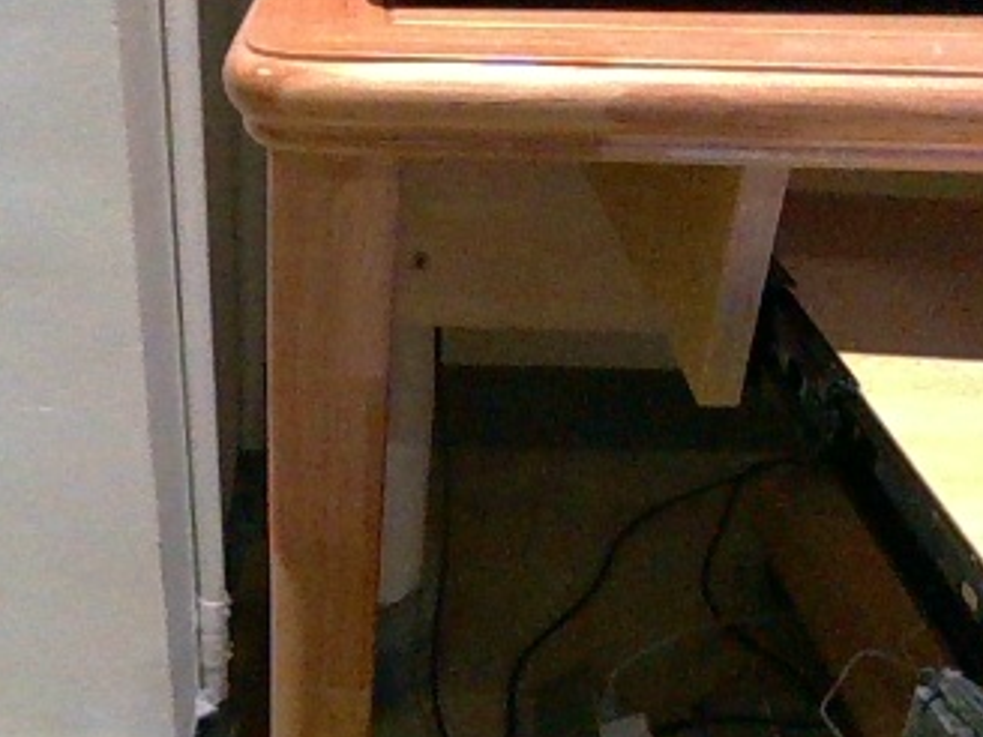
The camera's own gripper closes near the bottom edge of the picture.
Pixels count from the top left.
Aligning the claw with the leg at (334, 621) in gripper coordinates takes 0.005m left and 0.199m down.
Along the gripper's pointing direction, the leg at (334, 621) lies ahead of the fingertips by 0.267m.
